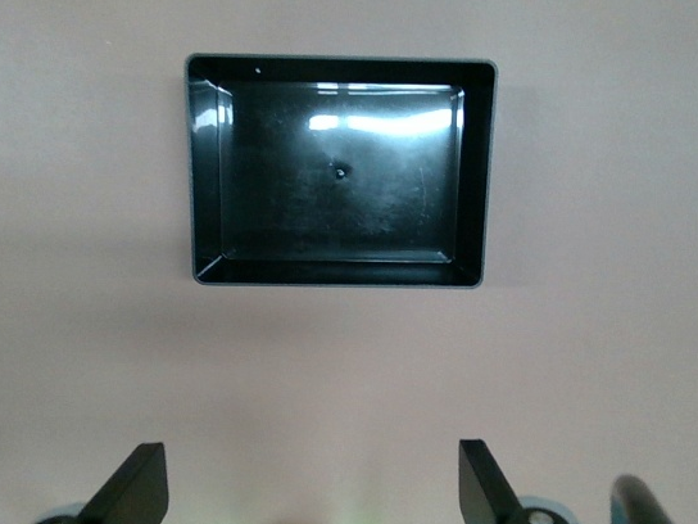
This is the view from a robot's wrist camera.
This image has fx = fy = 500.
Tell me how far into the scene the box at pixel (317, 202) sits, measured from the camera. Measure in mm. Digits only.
632
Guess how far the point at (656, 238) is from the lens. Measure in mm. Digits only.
644
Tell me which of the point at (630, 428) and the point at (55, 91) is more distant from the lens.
point at (630, 428)
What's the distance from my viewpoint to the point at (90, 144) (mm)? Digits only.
615
